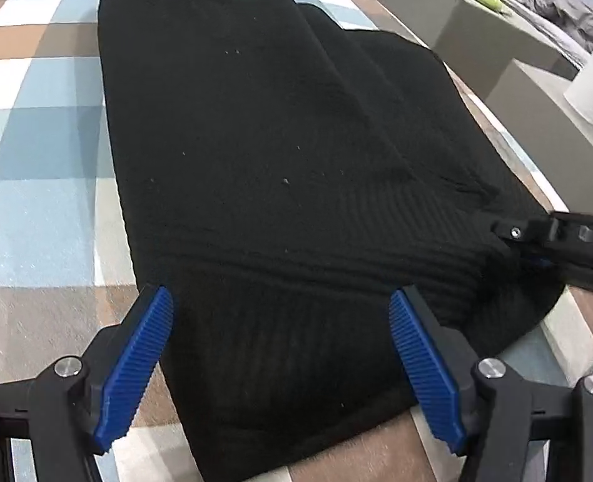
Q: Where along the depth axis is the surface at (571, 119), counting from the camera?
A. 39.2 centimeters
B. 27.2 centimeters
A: A. 39.2 centimeters
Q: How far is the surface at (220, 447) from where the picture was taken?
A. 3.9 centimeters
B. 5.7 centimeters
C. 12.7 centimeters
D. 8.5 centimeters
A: C. 12.7 centimeters
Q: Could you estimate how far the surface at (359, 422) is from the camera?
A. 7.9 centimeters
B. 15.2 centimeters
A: B. 15.2 centimeters
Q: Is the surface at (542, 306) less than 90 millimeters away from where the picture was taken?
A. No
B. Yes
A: A. No
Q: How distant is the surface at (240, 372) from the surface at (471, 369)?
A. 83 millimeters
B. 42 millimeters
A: A. 83 millimeters
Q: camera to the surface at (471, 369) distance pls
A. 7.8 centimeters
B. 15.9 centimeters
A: A. 7.8 centimeters
